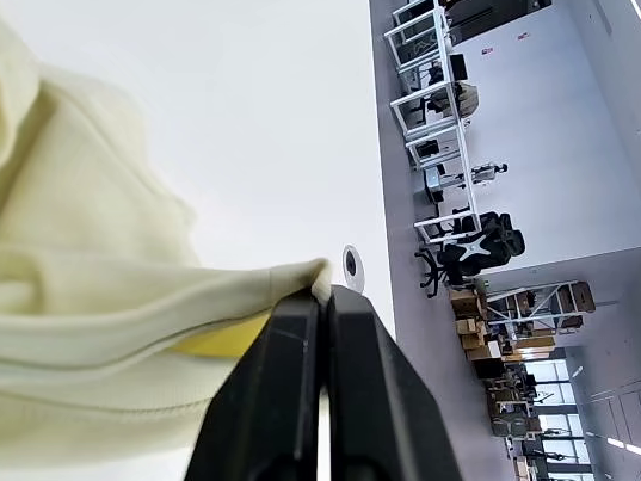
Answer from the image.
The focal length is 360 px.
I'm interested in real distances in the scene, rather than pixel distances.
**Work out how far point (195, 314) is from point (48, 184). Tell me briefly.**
Roughly 10.1 centimetres.

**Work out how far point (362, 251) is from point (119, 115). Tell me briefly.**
Roughly 33.2 centimetres.

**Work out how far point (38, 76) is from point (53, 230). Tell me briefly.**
Roughly 6.6 centimetres.

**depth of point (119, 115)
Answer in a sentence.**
The camera is 19.4 centimetres from point (119, 115).

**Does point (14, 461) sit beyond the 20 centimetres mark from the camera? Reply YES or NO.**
NO

